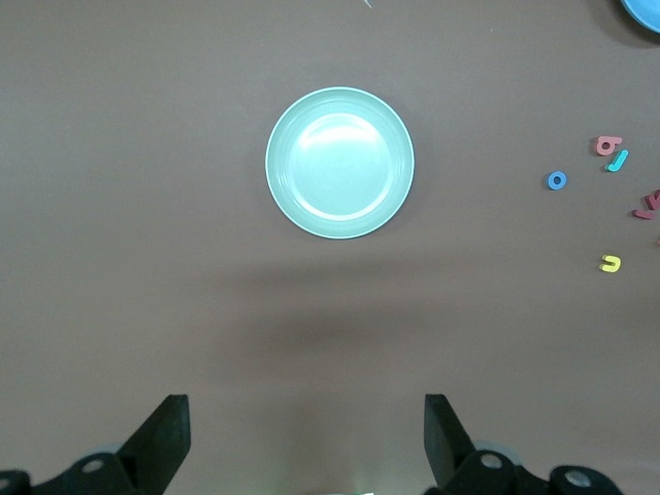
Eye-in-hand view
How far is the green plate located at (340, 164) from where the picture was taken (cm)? approx. 55.1 cm
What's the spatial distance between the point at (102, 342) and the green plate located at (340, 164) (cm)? approx. 45.5 cm
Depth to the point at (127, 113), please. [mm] approx. 546 mm
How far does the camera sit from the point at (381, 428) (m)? approx. 0.638 m
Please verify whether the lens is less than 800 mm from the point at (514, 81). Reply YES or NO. YES
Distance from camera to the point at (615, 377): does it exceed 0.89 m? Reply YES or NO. NO
